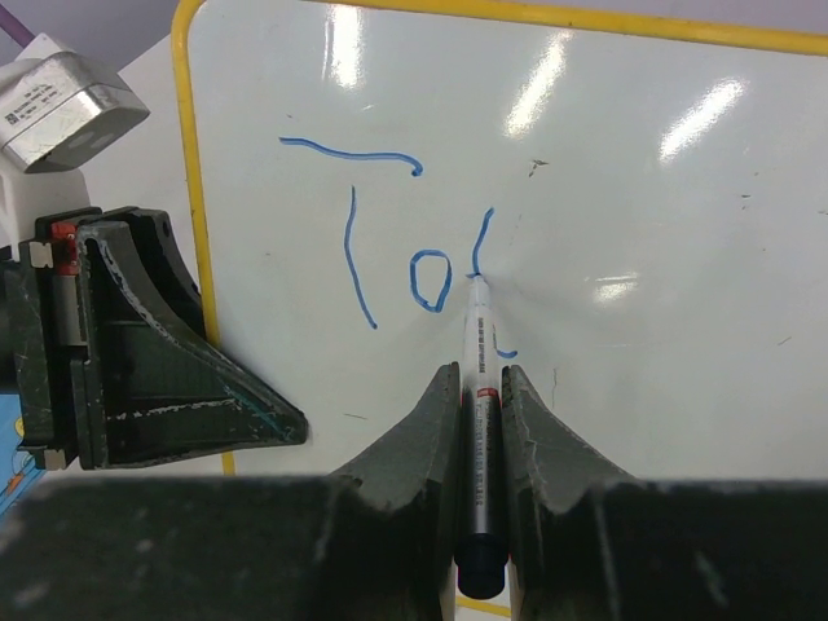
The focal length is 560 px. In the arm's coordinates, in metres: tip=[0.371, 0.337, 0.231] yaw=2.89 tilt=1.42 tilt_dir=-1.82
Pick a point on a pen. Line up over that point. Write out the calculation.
Pen: at (476, 428)
Going straight down, the gripper lands at: (482, 375)
Offset right in the image ≈ 0.000 m
Offset up in the image ≈ -0.023 m
Image right, in the arm's axes = (cos(yaw), sin(yaw)) = (cos(2.89), sin(2.89)) = (-0.969, 0.249)
Image up, in the arm's axes = (-sin(yaw), cos(yaw)) = (-0.249, -0.969)
Move = offset right * image right + offset up * image up = 0.000 * (-0.969, 0.249) + (-0.023) * (-0.249, -0.969) = (0.006, 0.022) m
Target = tip + move = (0.371, 0.337) + (0.006, 0.022) = (0.377, 0.359) m
Length of the move = sqrt(0.006^2 + 0.022^2) = 0.023 m
Lined up to begin with (within 0.02 m)? 0.023 >= 0.02, so no
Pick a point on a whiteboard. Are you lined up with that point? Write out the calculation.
Whiteboard: at (785, 259)
Going straight down, the gripper lands at: (482, 375)
Offset right in the image ≈ 0.113 m
Offset up in the image ≈ 0.062 m
Image right, in the arm's axes = (cos(yaw), sin(yaw)) = (cos(2.89), sin(2.89)) = (-0.969, 0.249)
Image up, in the arm's axes = (-sin(yaw), cos(yaw)) = (-0.249, -0.969)
Move = offset right * image right + offset up * image up = 0.113 * (-0.969, 0.249) + 0.062 * (-0.249, -0.969) = (-0.125, -0.032) m
Target = tip + move = (0.371, 0.337) + (-0.125, -0.032) = (0.246, 0.305) m
Length of the move = sqrt((-0.125)^2 + (-0.032)^2) = 0.129 m
Lined up (within 0.02 m)? 0.129 >= 0.02, so no
